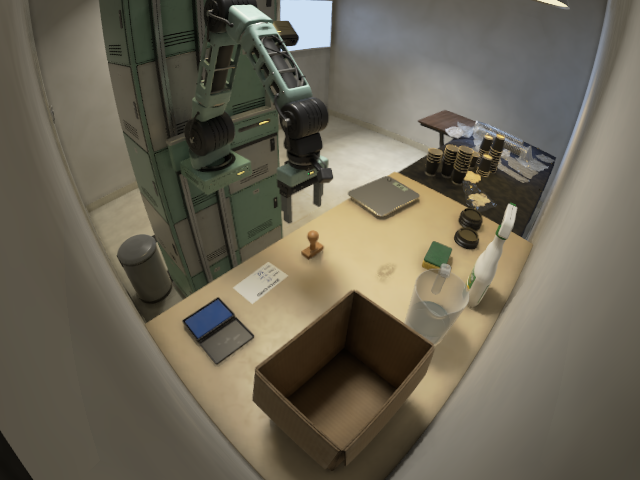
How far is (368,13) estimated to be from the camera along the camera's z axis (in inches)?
119.70

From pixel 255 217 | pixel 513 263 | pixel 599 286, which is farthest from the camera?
pixel 255 217

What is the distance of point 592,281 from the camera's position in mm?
149

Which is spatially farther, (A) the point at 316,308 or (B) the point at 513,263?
(B) the point at 513,263

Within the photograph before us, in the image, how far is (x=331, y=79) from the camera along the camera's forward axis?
12.862 ft

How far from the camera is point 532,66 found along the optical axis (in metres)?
2.19

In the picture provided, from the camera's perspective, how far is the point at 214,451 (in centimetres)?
12.0

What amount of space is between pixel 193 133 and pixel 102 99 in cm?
209.9

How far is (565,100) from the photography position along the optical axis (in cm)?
211.4

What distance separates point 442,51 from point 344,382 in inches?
128.50

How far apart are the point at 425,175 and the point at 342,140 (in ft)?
6.92

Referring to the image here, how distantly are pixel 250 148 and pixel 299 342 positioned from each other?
951mm

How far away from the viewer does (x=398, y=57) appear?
10.222 feet

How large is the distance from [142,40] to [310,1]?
3.15m

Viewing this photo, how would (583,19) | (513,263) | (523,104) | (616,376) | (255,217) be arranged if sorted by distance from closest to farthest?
(616,376), (513,263), (255,217), (583,19), (523,104)

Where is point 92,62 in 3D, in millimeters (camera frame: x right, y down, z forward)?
(-1810, -1413, 1875)

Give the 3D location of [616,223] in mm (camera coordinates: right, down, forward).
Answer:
(188, -10, 146)

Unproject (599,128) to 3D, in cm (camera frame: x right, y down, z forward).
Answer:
(48.4, -19.3, 39.4)

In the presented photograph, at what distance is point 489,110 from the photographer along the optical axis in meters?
2.72

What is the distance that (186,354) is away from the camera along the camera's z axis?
0.65 meters

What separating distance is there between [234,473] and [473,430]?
7.74 inches

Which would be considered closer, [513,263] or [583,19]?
[513,263]

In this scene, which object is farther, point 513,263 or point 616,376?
point 513,263
